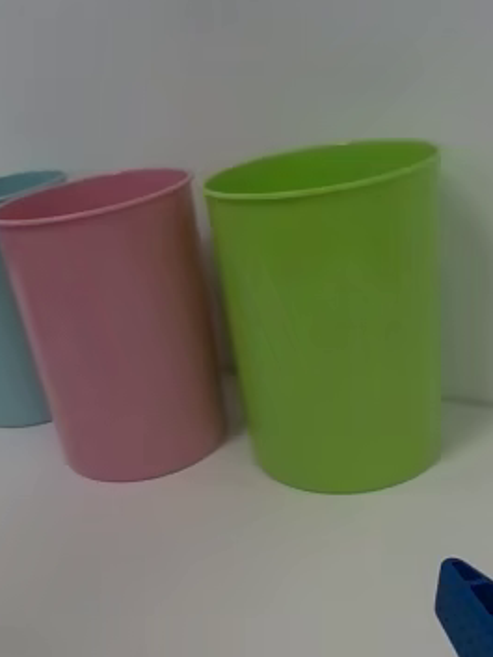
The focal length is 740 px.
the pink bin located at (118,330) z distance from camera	52.5 cm
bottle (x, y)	not found
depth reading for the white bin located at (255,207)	not visible
